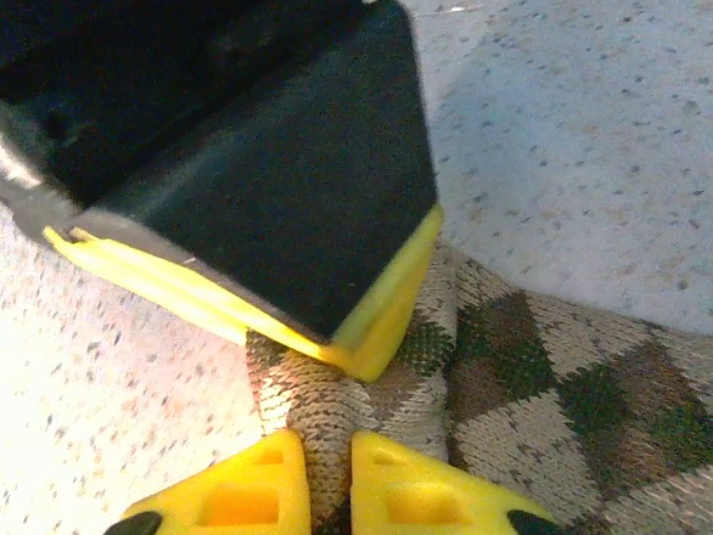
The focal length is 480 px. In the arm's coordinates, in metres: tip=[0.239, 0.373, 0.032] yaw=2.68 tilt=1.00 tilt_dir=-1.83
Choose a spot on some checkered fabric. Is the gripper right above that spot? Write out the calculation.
Checkered fabric: pixel (576, 406)
Going straight down, the gripper lands at: (332, 461)
Offset right in the image ≈ 0.050 m
Offset up in the image ≈ 0.012 m
Image right, in the arm's axes = (cos(yaw), sin(yaw)) = (cos(2.68), sin(2.68)) = (-0.895, 0.445)
Image up, in the arm's axes = (-sin(yaw), cos(yaw)) = (-0.445, -0.895)
Move = offset right × image right + offset up × image up = 0.050 × (-0.895, 0.445) + 0.012 × (-0.445, -0.895) = (-0.050, 0.012) m
New position = tip + move = (0.239, 0.373) + (-0.050, 0.012) = (0.189, 0.385) m
Length of the move = √((-0.050)² + 0.012²) = 0.051 m
Lined up (within 0.02 m)? 0.051 ≥ 0.02, so no
